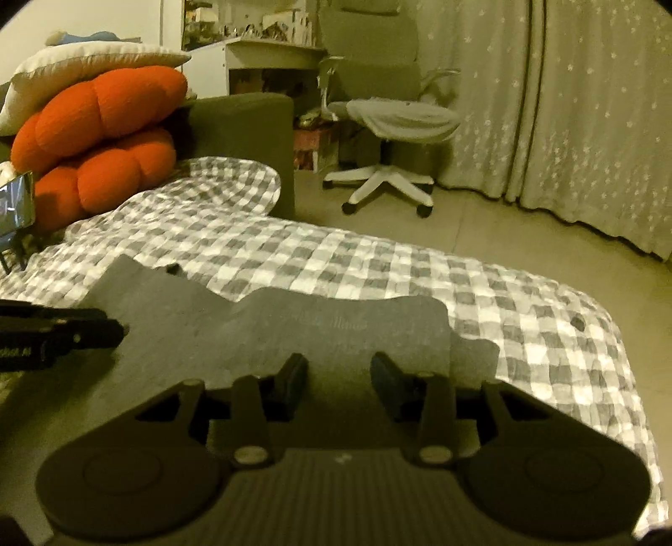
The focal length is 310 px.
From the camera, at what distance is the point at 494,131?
1321mm

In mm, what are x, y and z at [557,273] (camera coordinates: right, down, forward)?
(830, -64, 1014)

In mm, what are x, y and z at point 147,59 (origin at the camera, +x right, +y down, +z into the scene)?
(-374, -439, 383)

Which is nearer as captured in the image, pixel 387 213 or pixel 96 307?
pixel 96 307

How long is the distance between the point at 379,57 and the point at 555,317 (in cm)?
146.6

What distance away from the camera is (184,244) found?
0.280 m

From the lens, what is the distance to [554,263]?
1.069m

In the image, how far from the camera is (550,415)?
0.205 feet

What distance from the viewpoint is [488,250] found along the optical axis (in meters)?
1.111

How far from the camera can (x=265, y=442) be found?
0.059 m

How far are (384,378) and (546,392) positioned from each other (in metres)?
0.120

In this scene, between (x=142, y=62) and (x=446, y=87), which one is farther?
(x=446, y=87)

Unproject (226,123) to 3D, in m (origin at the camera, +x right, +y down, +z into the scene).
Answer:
(-0.214, -0.303, 0.485)

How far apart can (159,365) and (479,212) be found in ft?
4.940

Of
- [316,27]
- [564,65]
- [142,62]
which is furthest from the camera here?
[316,27]

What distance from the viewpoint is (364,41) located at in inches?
44.20

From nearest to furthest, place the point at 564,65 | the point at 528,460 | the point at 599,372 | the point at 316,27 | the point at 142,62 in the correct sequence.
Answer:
the point at 528,460
the point at 599,372
the point at 142,62
the point at 564,65
the point at 316,27

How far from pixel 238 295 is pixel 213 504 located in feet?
0.632

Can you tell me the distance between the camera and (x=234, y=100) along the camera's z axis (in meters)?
0.479

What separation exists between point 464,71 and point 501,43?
0.889 feet

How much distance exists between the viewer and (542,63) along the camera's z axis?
966 millimetres

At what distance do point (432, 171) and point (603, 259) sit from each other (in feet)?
3.377

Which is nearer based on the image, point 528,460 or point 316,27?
point 528,460
